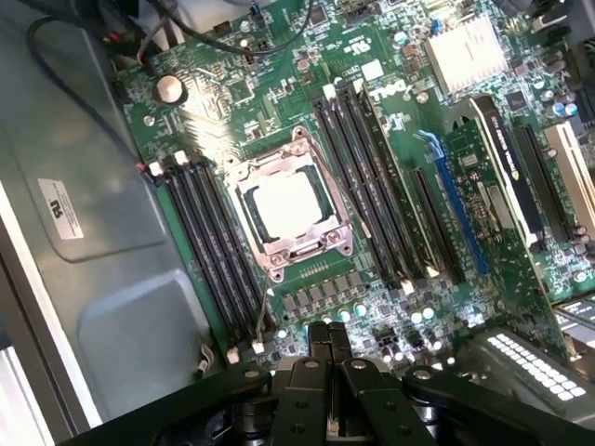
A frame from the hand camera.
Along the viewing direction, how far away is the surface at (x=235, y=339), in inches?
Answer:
Approx. 10.9 in
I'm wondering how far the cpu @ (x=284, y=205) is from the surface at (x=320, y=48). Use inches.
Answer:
Approx. 4.7 in
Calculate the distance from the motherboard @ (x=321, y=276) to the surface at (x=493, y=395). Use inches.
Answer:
Approx. 7.5 in
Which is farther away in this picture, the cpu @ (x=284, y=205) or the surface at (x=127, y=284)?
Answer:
The cpu @ (x=284, y=205)
